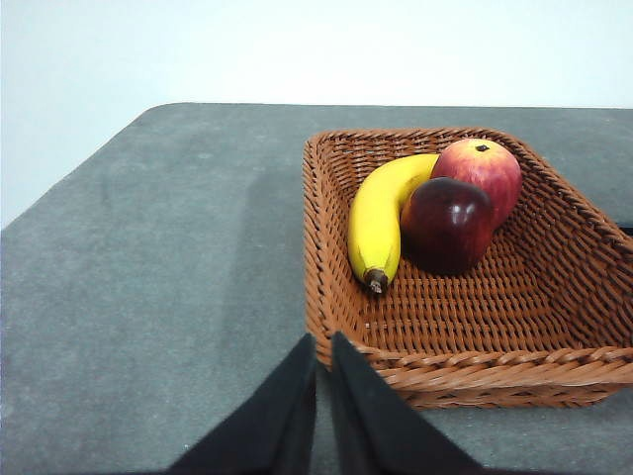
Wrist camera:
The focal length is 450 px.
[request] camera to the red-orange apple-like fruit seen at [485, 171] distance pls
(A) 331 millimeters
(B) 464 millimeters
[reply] (A) 331 millimeters
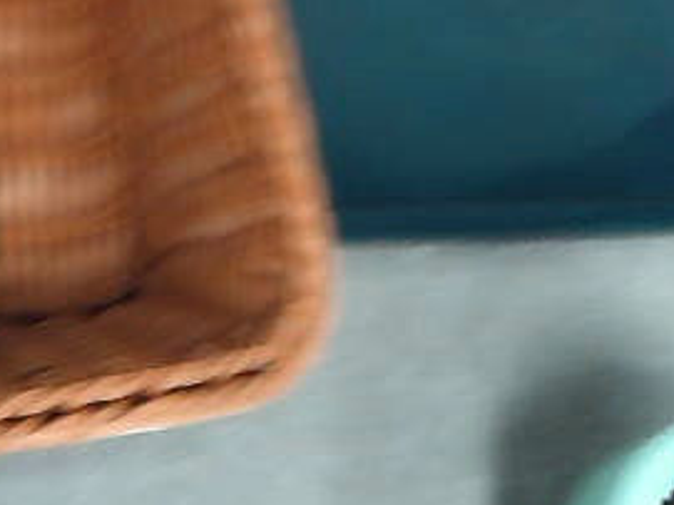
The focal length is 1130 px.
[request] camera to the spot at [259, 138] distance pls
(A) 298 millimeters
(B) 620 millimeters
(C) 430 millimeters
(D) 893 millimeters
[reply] (A) 298 millimeters
